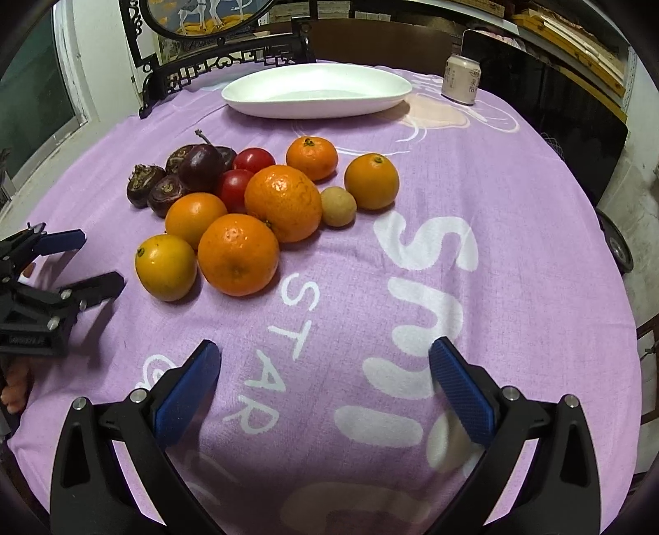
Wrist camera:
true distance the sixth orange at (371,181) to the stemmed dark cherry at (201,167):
101 mm
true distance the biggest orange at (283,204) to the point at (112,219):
189 mm
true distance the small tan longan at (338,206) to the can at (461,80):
389 mm
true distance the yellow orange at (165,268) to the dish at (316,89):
356 mm
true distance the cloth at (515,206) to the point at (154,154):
384 mm
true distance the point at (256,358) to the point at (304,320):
30 mm
